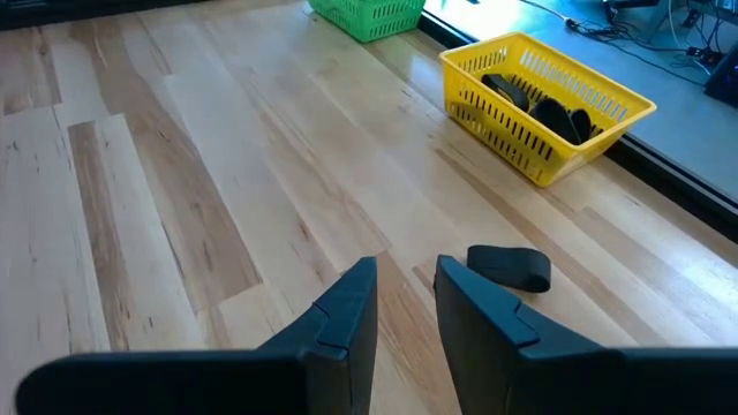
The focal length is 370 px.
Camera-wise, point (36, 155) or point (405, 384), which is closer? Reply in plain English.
Between point (36, 155) and point (405, 384), the one closer to the camera is point (405, 384).
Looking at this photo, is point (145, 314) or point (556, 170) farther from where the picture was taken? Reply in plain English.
In terms of distance to the camera, between point (145, 314) and point (556, 170) the larger belongs to point (556, 170).
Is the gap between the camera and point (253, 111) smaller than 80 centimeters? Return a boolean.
True
